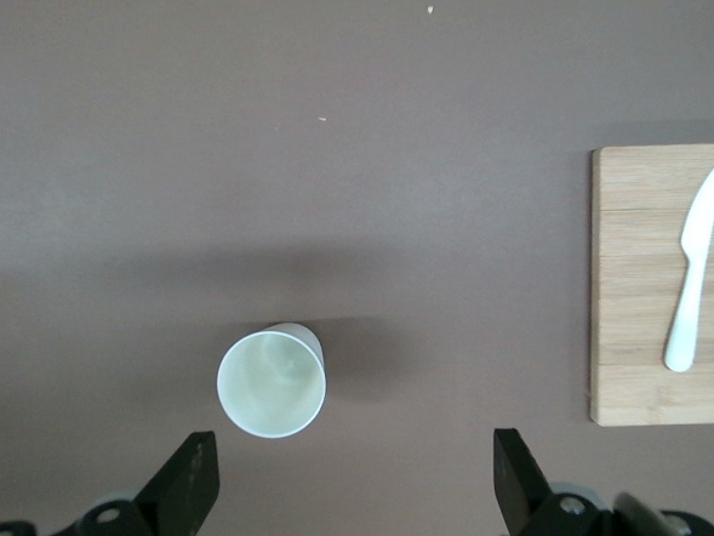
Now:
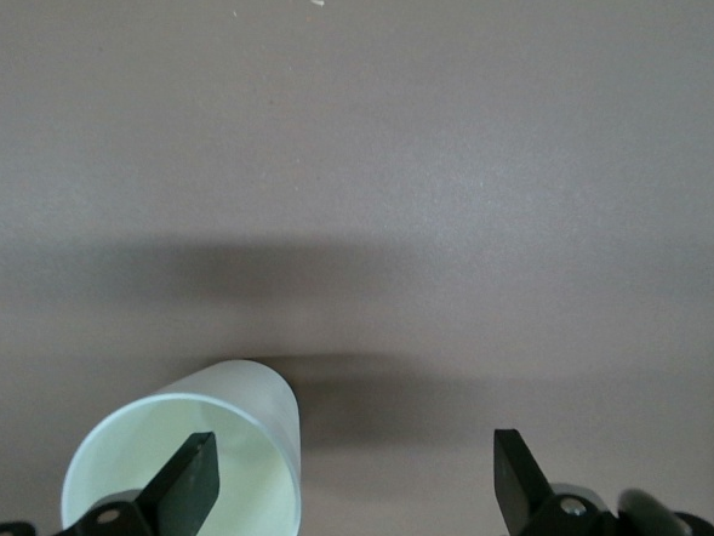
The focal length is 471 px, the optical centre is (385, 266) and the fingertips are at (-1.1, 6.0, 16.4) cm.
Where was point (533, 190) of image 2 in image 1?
[455, 217]
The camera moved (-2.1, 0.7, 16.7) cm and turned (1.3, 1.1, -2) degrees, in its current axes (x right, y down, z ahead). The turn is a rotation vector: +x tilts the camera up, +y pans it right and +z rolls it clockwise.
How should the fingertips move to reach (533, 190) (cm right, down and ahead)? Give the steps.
In image 1: (455, 217)
Lens distortion: small
With the camera's turn undone = (455, 217) rotated by (-1.3, -1.1, 2) degrees = (447, 230)
Parallax in x = 447 - 533 = -86 px
Pixels from centre = 447 - 385 = 62 px
Depth = (focal length · move right - pixels from centre · move ahead) / parallax = (471 · (-2.1) - 62 · 16.7) / (-86) = (-989.1 - 1035.4) / (-86) = -2024.5 / (-86) = 23.5 cm
Right of the camera = (x - centre x) · depth / focal length = (533 - 385) · 23.5 / 471 = 7.4 cm
Down from the camera = (y - centre y) · depth / focal length = (190 - 266) · 23.5 / 471 = -3.8 cm
From the fingertips = (right, down, depth) - fingertips = (7.4, -3.8, 23.5) - (-1.1, 6.0, 16.4) = (8.5, -9.8, 7.1) cm
Between the fingers? no
